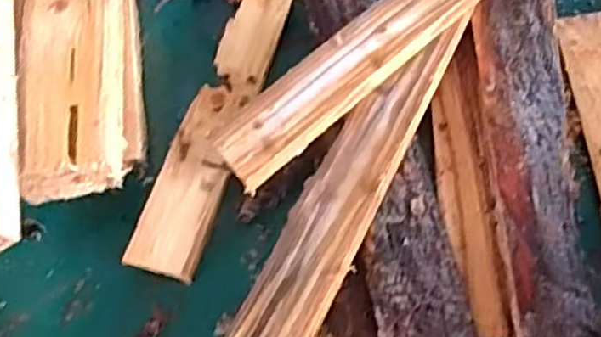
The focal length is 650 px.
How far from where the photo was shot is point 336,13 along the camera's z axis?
646 mm

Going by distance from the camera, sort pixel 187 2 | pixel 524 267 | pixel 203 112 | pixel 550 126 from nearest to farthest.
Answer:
pixel 524 267, pixel 550 126, pixel 203 112, pixel 187 2

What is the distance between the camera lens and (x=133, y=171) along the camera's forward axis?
597mm

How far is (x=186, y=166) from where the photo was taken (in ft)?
1.928

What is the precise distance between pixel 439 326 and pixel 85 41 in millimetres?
381

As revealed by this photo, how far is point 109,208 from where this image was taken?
581 millimetres

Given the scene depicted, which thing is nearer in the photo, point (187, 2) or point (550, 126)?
point (550, 126)

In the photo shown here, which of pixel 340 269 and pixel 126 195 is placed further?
pixel 126 195

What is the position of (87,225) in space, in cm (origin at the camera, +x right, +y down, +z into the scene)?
(-17.2, 4.5, 57.9)

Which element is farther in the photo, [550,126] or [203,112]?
[203,112]

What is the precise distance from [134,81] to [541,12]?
0.394 metres

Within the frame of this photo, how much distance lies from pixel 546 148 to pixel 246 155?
252 mm

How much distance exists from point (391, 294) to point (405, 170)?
0.111 meters

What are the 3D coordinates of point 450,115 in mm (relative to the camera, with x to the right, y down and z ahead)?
(138, -48, 577)

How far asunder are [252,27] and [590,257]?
1.266ft

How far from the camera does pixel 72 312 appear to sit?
22.14 inches

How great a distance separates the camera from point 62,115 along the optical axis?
0.560 meters

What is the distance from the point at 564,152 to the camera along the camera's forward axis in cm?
53.9

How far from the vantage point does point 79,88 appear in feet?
1.867

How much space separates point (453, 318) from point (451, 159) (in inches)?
5.58

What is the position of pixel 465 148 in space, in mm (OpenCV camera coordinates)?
(147, -18, 558)

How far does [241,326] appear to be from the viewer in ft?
1.634

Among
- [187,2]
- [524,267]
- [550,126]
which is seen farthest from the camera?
[187,2]
